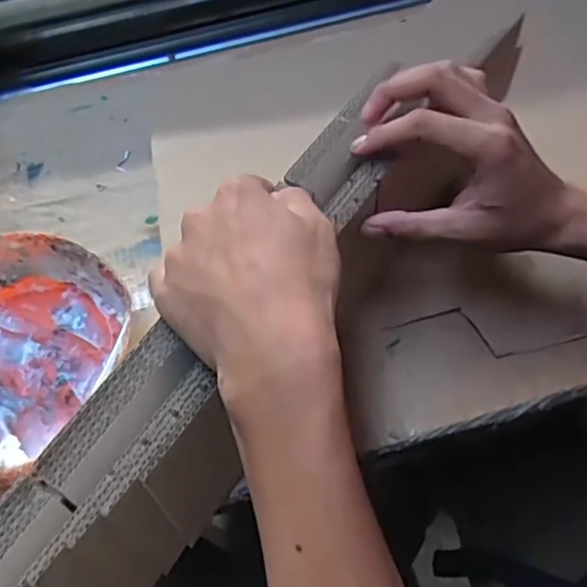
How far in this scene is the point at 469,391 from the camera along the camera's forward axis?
472mm

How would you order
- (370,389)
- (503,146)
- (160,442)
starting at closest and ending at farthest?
(160,442)
(503,146)
(370,389)

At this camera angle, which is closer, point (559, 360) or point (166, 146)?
point (559, 360)

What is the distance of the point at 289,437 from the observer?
26.3 centimetres

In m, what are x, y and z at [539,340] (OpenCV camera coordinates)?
(0.180, 0.031, 0.484)

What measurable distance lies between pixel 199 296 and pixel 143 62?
0.579m

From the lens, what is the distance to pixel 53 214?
22.55 inches

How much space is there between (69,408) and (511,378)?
32.5 cm

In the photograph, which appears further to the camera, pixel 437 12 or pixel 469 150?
pixel 437 12

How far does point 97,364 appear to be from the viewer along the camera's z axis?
48.1 cm

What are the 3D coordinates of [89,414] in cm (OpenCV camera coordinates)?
(-10.3, 5.9, 31.2)

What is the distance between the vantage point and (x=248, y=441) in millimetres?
273

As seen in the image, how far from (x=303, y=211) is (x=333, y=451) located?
0.407ft

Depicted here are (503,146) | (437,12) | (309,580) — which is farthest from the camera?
(437,12)

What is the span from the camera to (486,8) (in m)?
0.711

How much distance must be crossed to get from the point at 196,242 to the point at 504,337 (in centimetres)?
28.0

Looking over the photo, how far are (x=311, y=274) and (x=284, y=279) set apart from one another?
16 millimetres

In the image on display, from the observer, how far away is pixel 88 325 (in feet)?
1.631

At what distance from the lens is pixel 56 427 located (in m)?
0.454

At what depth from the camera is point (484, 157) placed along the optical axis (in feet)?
1.192

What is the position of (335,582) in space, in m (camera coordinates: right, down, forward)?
(0.014, 0.108, 0.255)

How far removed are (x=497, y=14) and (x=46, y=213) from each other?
0.565m
